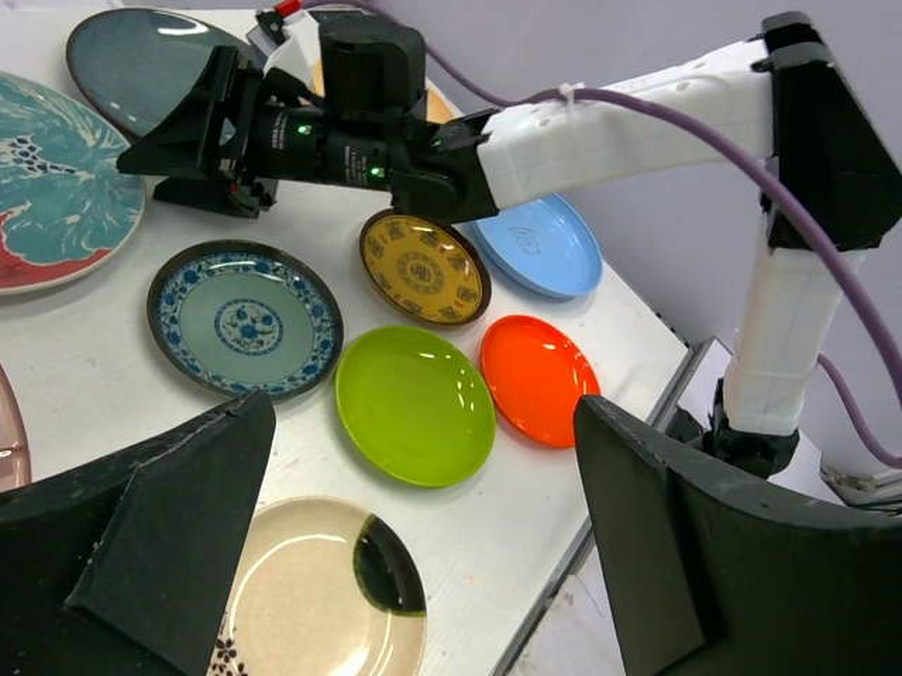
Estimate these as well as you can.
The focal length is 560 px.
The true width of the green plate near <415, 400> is 14.9 cm.
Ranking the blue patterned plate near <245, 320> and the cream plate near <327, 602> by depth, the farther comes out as the blue patterned plate.
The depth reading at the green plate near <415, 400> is 48.1 cm.
